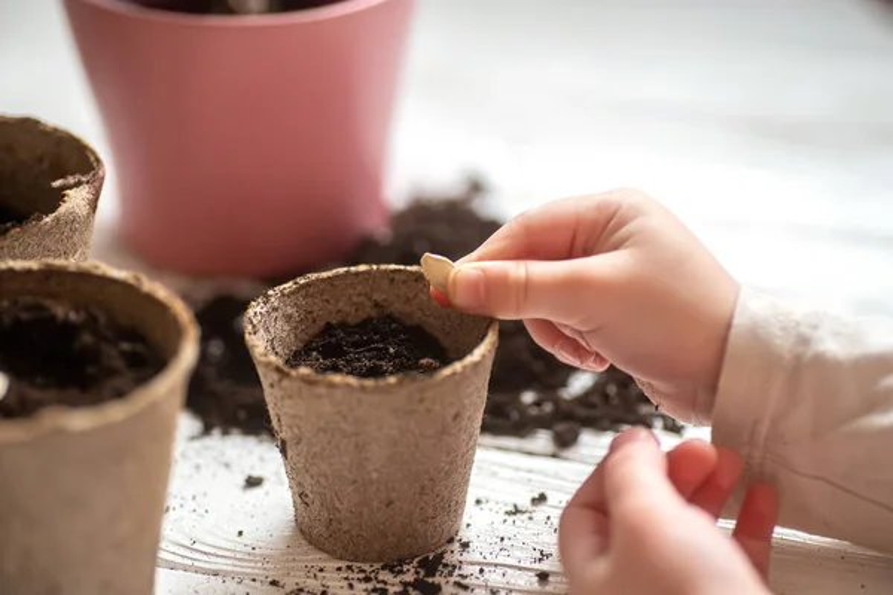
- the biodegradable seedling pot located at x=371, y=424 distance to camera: 45.7 centimeters
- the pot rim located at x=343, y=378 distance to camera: 45.0 centimeters
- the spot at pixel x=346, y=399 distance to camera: 45.1 centimeters
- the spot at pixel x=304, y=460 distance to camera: 47.8 centimeters
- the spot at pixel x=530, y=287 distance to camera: 47.7 centimeters
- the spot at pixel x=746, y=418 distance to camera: 49.3 centimeters
